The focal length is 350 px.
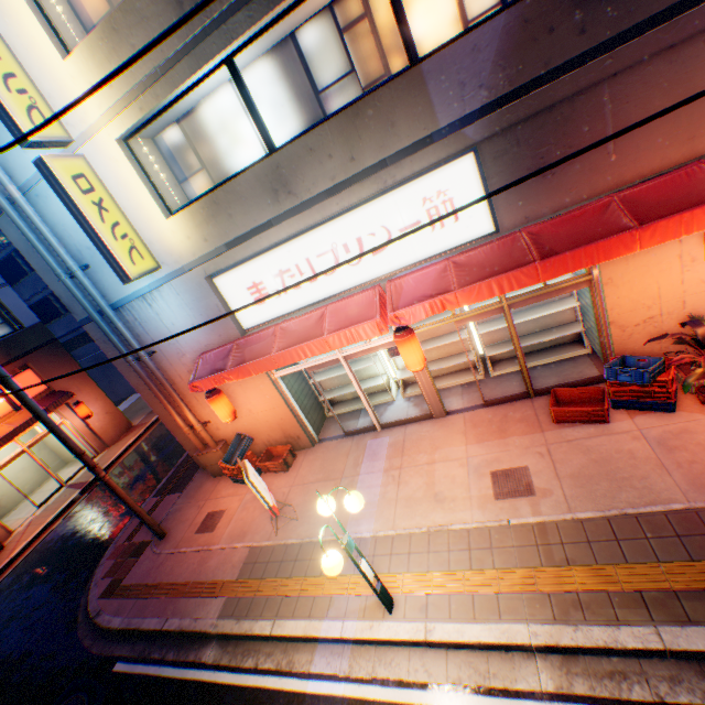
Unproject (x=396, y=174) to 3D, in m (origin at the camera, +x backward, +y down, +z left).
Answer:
(-6.20, -3.13, -0.77)

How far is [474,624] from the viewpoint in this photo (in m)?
4.84

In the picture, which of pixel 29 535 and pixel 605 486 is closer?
pixel 605 486

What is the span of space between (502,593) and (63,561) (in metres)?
13.3

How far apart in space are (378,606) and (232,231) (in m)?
7.39

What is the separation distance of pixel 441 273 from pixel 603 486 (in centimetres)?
441

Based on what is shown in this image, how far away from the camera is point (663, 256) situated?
19.6ft

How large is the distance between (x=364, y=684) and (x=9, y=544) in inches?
631

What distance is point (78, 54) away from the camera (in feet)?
20.7

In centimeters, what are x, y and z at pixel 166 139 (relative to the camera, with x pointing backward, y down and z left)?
(-773, -468, 407)

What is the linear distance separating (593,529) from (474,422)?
320cm

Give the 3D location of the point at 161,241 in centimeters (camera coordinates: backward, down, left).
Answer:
(-785, -246, 425)

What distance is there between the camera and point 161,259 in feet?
26.5

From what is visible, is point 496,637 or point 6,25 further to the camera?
point 6,25

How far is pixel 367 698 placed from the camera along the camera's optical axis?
484 centimetres

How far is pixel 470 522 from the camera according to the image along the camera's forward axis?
611 cm

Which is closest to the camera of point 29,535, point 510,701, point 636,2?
point 510,701

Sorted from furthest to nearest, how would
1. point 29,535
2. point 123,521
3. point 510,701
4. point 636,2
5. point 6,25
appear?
point 29,535
point 123,521
point 6,25
point 636,2
point 510,701

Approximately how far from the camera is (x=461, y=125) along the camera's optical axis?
5652mm

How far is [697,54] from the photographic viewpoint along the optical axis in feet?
16.1

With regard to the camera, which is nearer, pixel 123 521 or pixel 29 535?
pixel 123 521

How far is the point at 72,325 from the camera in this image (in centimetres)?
2391

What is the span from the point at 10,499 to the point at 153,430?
22.3 feet
